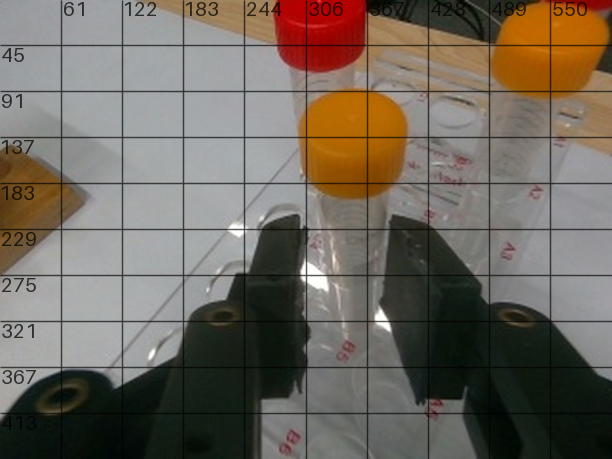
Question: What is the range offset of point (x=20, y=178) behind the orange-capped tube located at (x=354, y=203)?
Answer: That's about 16.5 centimeters.

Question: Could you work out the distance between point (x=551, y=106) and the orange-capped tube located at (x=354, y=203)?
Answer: My estimate is 6.0 centimeters.

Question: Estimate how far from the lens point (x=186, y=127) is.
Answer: 26.7 centimeters.

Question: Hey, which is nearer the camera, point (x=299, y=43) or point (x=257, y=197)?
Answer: Point (x=299, y=43) is closer to the camera.

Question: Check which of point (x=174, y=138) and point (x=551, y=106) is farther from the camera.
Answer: It's point (x=174, y=138).

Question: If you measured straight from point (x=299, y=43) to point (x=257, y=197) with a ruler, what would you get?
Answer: My estimate is 14.2 centimeters.

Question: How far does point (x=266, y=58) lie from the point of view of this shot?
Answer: 30.0 centimeters.

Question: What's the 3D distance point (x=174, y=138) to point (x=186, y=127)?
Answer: About 1.1 centimeters, straight-line.

